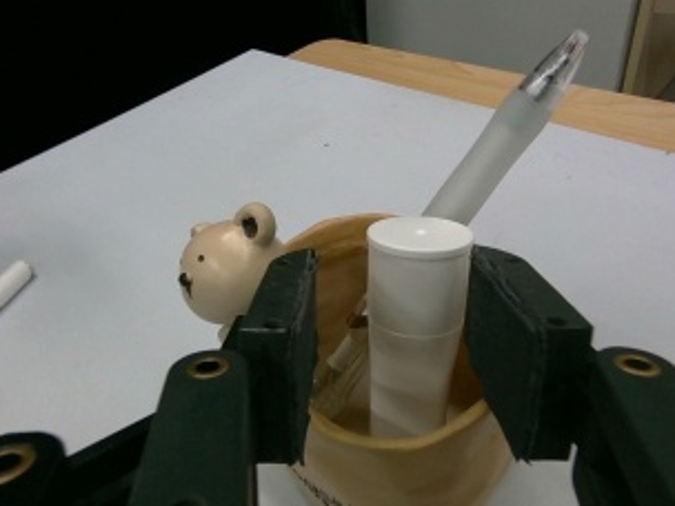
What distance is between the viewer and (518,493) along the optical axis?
0.153 m

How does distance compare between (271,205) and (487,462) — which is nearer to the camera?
(487,462)

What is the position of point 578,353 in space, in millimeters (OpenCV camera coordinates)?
(35, 15, 69)

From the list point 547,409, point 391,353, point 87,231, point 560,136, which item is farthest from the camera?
point 87,231

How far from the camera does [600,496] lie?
0.062m

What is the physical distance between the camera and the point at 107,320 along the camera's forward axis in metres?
0.249

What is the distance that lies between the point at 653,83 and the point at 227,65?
135.5cm

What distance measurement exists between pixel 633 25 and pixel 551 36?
0.189 metres

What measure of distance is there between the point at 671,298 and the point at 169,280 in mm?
239

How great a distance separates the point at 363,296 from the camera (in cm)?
15.7

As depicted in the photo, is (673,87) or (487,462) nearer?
(487,462)

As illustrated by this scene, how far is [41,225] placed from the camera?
33.2 cm

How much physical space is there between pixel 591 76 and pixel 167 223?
129.9 cm

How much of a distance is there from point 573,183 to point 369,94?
0.188 meters

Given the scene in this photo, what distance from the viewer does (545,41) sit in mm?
1264

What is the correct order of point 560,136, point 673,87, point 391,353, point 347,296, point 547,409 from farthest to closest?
point 673,87 > point 560,136 > point 347,296 > point 391,353 > point 547,409

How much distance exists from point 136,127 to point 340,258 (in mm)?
343

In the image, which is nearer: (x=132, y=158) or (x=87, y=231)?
(x=87, y=231)

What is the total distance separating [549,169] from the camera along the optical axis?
27.2cm

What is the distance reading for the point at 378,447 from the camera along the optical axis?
0.315 feet

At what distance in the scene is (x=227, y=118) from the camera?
1.316 feet

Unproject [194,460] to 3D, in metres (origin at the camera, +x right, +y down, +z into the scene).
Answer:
(-0.016, 0.023, 0.053)

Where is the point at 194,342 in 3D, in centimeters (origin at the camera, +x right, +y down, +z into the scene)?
(-6.6, 4.2, 22.7)
